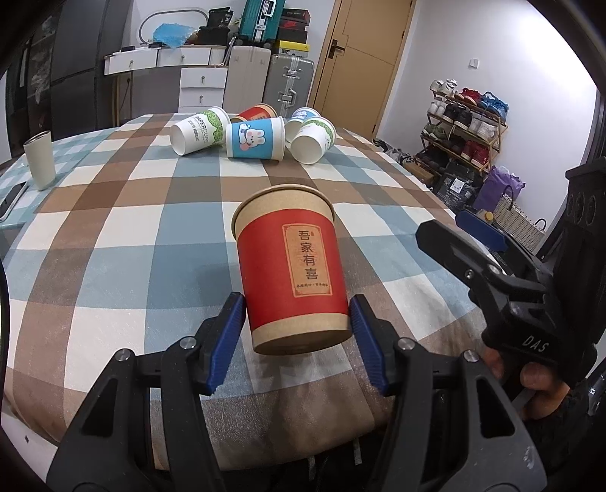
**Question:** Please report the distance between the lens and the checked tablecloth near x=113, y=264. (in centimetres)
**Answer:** I'd say 18 centimeters.

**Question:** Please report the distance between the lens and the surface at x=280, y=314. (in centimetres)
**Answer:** I'd say 11 centimeters.

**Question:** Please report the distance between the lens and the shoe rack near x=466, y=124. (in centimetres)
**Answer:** I'd say 173 centimeters.

